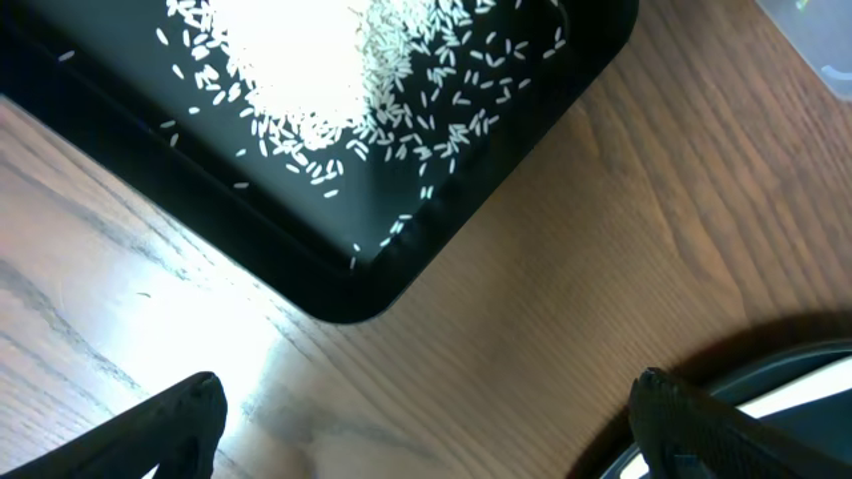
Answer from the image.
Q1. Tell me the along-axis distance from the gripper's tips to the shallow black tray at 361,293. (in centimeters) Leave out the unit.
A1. 9.7

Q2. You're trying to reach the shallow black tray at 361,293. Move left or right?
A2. left

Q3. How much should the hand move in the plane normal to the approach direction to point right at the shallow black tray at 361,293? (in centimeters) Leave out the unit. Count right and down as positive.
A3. [-3.0, 3.7]

